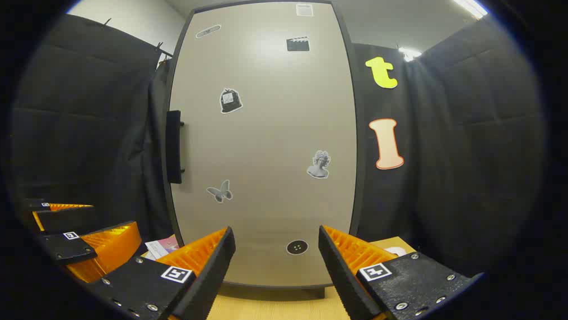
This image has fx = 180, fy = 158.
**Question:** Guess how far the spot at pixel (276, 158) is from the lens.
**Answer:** ~29.8 cm

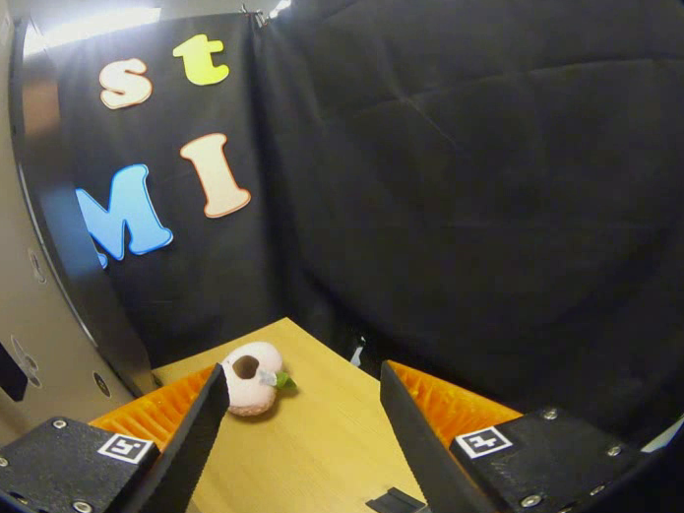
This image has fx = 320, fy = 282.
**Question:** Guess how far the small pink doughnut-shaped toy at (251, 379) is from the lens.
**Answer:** ~54.0 cm

